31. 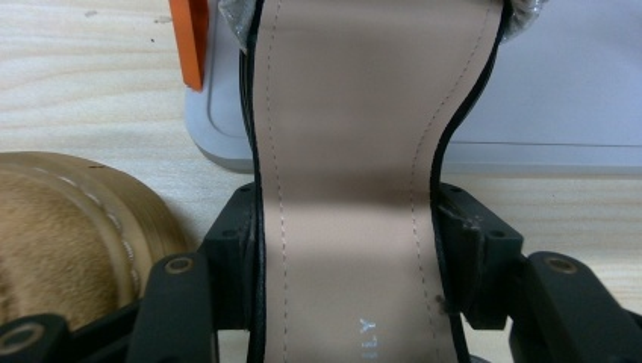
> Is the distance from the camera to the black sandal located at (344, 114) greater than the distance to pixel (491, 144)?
nope
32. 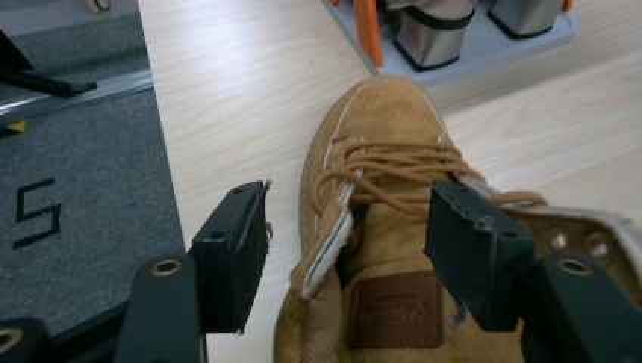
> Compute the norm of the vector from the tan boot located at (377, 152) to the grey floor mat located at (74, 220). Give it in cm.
106.0
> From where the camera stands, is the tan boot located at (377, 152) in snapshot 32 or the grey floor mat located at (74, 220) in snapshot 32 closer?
tan boot
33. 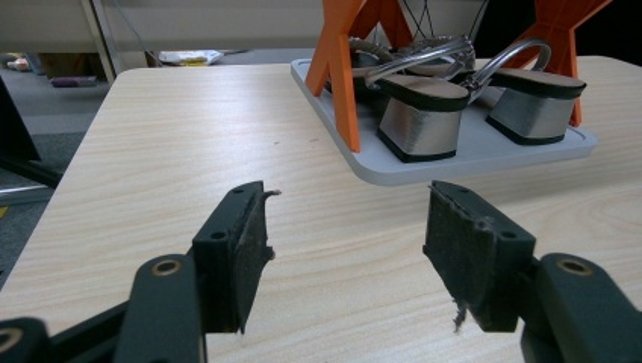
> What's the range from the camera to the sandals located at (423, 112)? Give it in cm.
23.6
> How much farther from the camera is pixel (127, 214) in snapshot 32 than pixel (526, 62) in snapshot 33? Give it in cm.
58.5
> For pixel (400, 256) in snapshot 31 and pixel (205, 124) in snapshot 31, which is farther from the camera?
pixel (205, 124) in snapshot 31
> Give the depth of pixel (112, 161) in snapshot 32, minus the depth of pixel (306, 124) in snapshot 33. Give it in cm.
72.5
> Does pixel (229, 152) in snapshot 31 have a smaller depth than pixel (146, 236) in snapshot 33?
yep
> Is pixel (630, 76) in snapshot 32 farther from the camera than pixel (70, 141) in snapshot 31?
yep
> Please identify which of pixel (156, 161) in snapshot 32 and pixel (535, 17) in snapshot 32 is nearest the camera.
pixel (535, 17) in snapshot 32
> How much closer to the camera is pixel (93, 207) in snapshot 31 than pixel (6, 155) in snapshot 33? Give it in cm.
95.5
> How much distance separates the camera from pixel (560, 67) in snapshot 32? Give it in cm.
34.1
